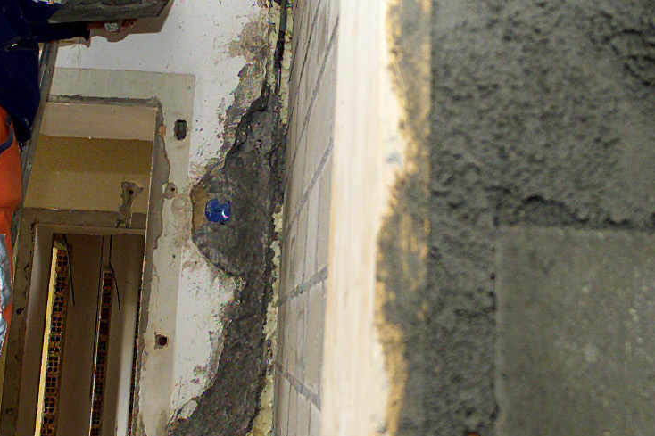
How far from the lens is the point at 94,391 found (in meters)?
7.90

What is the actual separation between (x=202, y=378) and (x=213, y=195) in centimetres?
45

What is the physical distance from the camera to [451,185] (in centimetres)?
66

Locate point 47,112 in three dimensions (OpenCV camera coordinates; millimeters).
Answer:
(-783, -297, 2190)

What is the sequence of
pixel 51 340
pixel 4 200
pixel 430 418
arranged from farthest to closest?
pixel 51 340 > pixel 4 200 > pixel 430 418

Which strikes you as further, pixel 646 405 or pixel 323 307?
pixel 323 307

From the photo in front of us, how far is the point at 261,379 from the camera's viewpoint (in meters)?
2.06

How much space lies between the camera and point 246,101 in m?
2.11

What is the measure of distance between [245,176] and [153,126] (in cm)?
38

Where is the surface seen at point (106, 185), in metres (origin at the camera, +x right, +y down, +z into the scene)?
(-1.15, -0.18, 4.13)

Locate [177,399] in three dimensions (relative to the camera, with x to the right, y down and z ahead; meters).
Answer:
(-0.37, 0.44, 2.03)

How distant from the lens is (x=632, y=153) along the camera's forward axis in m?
0.68

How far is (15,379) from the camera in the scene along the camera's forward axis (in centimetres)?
391

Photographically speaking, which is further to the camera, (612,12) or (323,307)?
(323,307)

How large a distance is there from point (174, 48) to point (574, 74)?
159 centimetres

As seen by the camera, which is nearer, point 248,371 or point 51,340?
point 248,371

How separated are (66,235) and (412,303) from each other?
540 cm

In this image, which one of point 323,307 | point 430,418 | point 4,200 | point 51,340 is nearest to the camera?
point 430,418

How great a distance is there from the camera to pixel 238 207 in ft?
6.86

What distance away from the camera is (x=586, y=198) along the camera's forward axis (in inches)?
26.6

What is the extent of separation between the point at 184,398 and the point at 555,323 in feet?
4.97

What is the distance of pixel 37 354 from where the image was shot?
436 cm

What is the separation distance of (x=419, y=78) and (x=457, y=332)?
0.21m
